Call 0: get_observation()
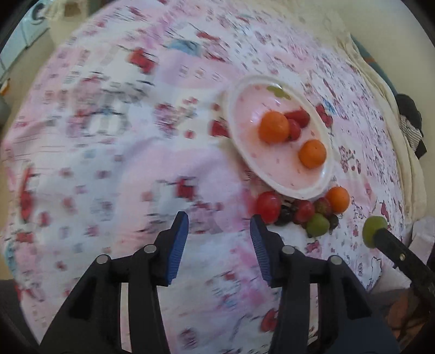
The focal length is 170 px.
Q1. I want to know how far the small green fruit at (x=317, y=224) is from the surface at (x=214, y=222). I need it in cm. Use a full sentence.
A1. As the crow flies, the small green fruit at (x=317, y=224) to the surface at (x=214, y=222) is 13.4 cm.

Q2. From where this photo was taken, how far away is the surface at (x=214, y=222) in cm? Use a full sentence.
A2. From the lens, the surface at (x=214, y=222) is about 15.7 cm away.

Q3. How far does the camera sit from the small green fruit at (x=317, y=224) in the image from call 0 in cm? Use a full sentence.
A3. The small green fruit at (x=317, y=224) in the image from call 0 has a depth from the camera of 18.1 cm.

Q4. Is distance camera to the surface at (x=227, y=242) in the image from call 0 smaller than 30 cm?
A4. Yep

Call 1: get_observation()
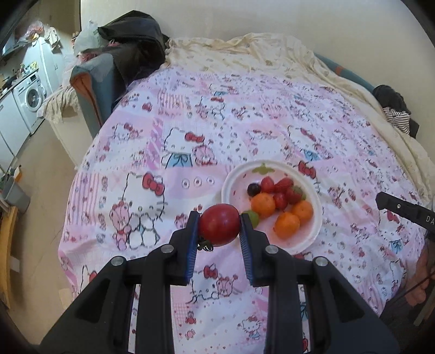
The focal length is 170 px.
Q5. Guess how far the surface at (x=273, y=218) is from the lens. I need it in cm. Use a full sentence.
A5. From the look of it, the surface at (x=273, y=218) is 28.3 cm from the camera.

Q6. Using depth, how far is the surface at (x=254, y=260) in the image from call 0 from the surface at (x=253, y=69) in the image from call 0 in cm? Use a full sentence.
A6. Between the surface at (x=254, y=260) in the image from call 0 and the surface at (x=253, y=69) in the image from call 0, the distance is 27.9 cm.

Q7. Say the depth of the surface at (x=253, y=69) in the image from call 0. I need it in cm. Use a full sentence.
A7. The camera sees the surface at (x=253, y=69) in the image from call 0 at a depth of 23.6 cm.

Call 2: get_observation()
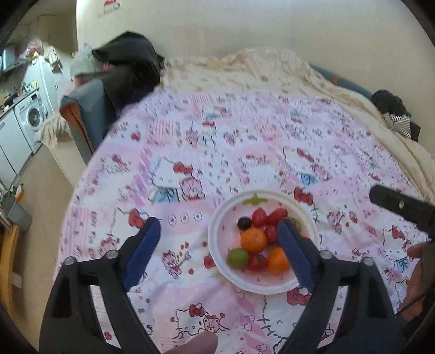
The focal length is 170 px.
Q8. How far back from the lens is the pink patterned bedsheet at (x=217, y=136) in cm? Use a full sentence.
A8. The pink patterned bedsheet at (x=217, y=136) has a depth from the camera of 46.4 cm.

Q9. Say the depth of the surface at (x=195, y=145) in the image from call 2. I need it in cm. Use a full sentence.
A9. Looking through the camera, the surface at (x=195, y=145) in the image from call 2 is about 42.4 cm away.

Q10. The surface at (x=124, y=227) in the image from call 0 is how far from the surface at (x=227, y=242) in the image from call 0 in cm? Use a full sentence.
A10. Going straight from the surface at (x=227, y=242) in the image from call 0 to the surface at (x=124, y=227) in the image from call 0 covers 9.8 cm.

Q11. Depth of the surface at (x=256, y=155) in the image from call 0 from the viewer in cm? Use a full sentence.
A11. Measured from the camera, the surface at (x=256, y=155) in the image from call 0 is 20.4 cm away.

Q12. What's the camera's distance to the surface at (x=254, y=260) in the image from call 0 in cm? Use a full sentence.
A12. Relative to the camera, the surface at (x=254, y=260) in the image from call 0 sits at a depth of 15.0 cm.

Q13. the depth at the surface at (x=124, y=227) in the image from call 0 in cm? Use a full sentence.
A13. The camera is separated from the surface at (x=124, y=227) in the image from call 0 by 12.3 cm.

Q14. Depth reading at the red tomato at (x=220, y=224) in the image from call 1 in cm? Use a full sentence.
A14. The red tomato at (x=220, y=224) in the image from call 1 appears at a camera distance of 10.4 cm.

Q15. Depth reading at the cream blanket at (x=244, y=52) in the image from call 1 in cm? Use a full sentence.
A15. The depth of the cream blanket at (x=244, y=52) in the image from call 1 is 103.5 cm.

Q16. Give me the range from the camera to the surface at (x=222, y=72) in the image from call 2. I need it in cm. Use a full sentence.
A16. In camera coordinates, the surface at (x=222, y=72) in the image from call 2 has a depth of 106.6 cm.

